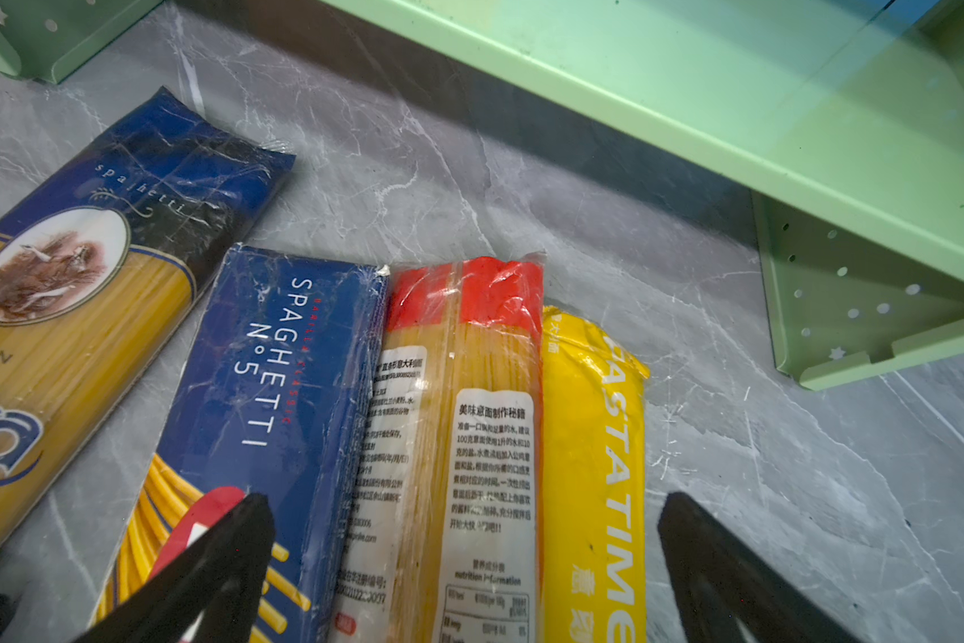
As seen in this image, should the gripper go down or up to line up with the red-ended packet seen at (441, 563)? Answer: down
So in this shot, is the red-ended packet right or left of the yellow bag seen at (592, 426)? Answer: left
Considering only the vertical axis of the image, is the red-ended packet down or up from the yellow bag seen at (592, 426)? Answer: down
Would the fingertips stop short of being level with the yellow bag seen at (592, 426) if the gripper moved 7 inches the way it points? Write 1 for yes and 0 for no. Answer: 0
